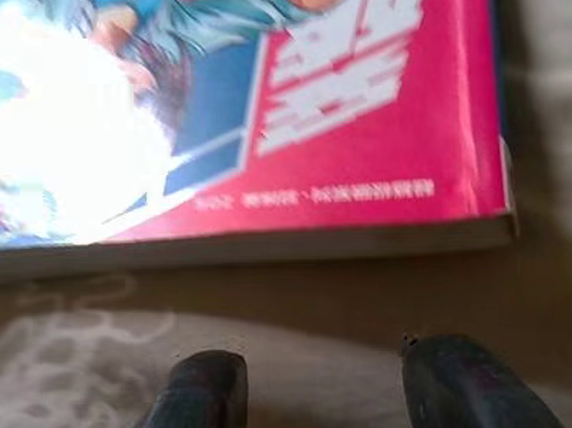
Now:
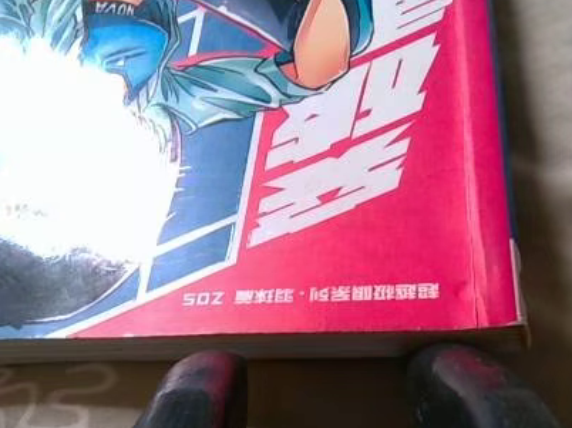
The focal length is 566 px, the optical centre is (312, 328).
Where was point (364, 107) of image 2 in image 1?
[364, 25]
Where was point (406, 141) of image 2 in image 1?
[403, 54]
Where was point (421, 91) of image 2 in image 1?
[419, 8]
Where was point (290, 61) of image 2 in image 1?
out of view
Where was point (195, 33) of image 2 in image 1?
out of view
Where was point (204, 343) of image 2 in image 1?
[219, 255]
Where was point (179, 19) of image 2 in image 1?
out of view
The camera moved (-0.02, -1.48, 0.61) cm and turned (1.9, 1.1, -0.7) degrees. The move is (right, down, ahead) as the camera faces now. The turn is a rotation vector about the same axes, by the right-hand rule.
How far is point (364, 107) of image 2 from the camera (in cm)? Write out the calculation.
In image 1: (364, 25)
Lens distortion: small
Corrected for the turn = (364, 25) rotated by (-1.9, -1.1, 0.7) degrees = (356, 50)
Parallax in y = 50 - 107 = -57 px
Pixels from centre = 50 - 328 = -278 px
Depth = (focal length · move down - pixels from centre · move ahead) / parallax = (566 · (-1.48) - (-278) · 0.61) / (-57) = (-837.68 - (-169.58)) / (-57) = -668.1 / (-57) = 11.7 cm
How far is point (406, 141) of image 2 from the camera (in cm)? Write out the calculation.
In image 1: (403, 54)
Lens distortion: small
Corrected for the turn = (403, 54) rotated by (-1.9, -1.1, 0.7) degrees = (394, 79)
Parallax in y = 79 - 141 = -62 px
Pixels from centre = 79 - 328 = -249 px
Depth = (focal length · move down - pixels from centre · move ahead) / parallax = (566 · (-1.48) - (-249) · 0.61) / (-62) = (-837.68 - (-151.89)) / (-62) = -685.79 / (-62) = 11.1 cm
